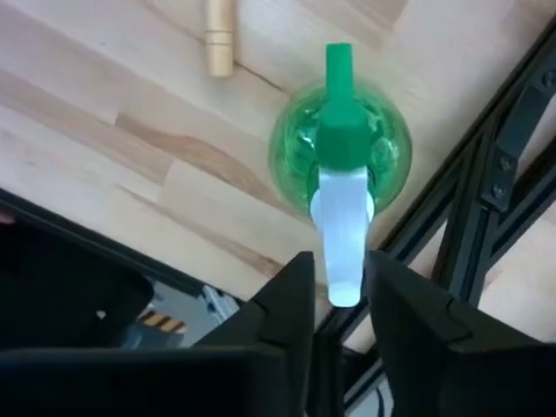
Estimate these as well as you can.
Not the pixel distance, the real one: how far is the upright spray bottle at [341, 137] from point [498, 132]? 16.8 centimetres
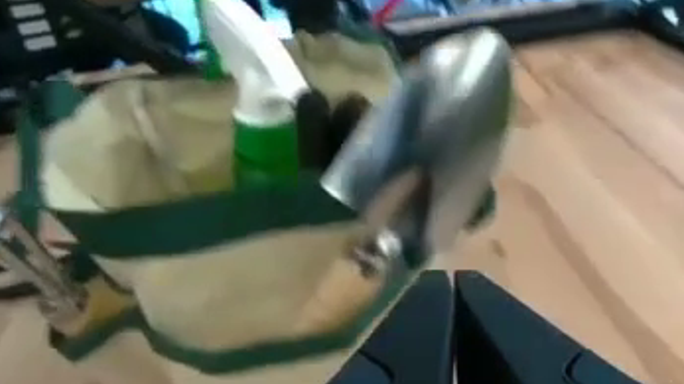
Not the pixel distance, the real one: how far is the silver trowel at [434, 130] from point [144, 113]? 18.6 centimetres
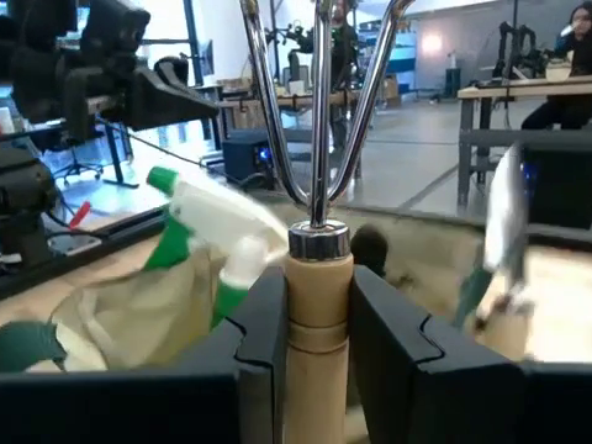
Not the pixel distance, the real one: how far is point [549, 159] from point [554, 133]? 17.2 centimetres
